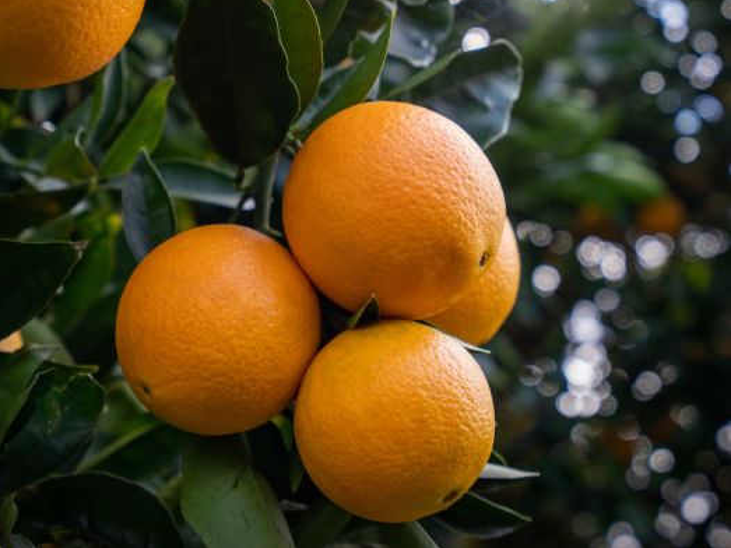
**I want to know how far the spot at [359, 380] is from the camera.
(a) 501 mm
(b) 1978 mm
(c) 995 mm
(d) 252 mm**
a

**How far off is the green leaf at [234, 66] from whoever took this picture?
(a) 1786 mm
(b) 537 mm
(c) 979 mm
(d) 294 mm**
b

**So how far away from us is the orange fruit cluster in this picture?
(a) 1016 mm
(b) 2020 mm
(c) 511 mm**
c

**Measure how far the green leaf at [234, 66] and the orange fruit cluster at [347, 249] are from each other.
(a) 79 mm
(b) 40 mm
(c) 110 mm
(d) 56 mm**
a

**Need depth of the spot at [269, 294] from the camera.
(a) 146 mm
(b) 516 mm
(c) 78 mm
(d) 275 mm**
b

